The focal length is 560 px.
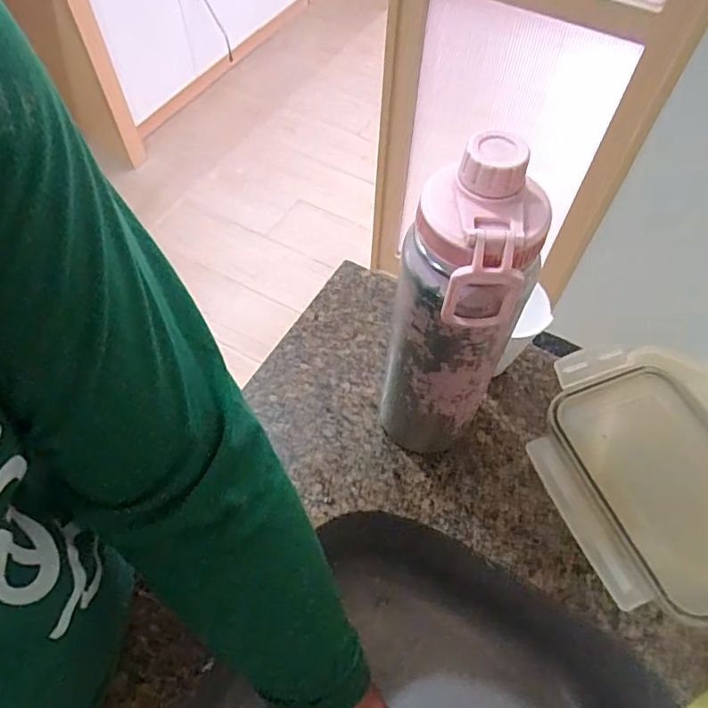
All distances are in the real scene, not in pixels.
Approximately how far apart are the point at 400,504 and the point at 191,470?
0.697 ft

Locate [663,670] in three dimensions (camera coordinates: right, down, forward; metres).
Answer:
(0.220, 0.224, 0.396)

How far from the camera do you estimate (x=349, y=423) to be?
0.49 metres

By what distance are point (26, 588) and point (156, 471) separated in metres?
0.08

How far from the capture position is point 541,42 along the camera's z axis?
4.290 feet

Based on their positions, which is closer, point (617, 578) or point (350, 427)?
point (617, 578)

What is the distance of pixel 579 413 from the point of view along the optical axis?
42.3 centimetres

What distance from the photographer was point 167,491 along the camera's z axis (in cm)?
28.9

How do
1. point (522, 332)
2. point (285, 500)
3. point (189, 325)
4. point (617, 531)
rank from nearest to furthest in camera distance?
point (189, 325), point (285, 500), point (617, 531), point (522, 332)

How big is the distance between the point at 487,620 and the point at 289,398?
303mm

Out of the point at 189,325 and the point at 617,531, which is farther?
the point at 617,531

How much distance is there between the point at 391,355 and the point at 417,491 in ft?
0.43

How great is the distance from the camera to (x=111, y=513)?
0.29m

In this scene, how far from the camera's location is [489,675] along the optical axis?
21.88 inches

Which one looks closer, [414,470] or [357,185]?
[414,470]

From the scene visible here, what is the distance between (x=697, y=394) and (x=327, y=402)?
300 mm

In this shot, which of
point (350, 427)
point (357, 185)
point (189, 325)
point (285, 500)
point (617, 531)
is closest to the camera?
point (189, 325)

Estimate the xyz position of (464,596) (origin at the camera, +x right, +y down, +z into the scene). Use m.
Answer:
(0.111, 0.245, 0.563)

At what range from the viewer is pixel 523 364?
1.720 ft

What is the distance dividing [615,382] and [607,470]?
73 millimetres

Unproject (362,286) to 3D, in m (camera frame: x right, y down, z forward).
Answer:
(0.009, -0.068, 0.563)

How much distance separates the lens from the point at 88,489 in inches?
10.78

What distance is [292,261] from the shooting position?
1834 mm
